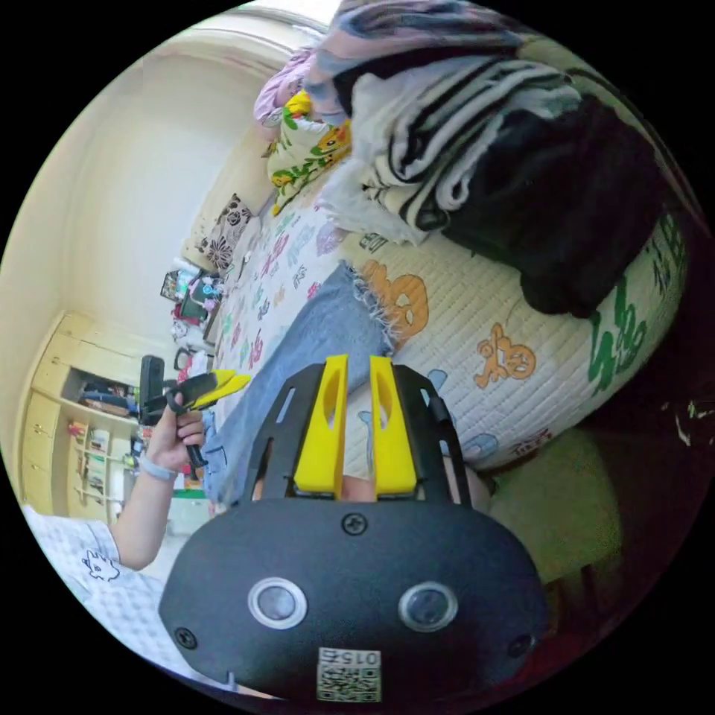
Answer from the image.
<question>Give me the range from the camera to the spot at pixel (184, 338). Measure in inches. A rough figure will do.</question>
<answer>Depth: 83 in.</answer>
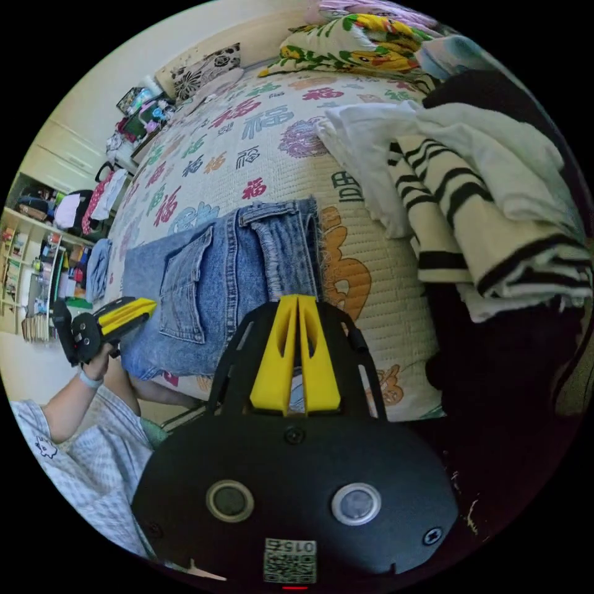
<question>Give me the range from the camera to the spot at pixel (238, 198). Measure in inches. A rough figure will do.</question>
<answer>Depth: 12 in.</answer>
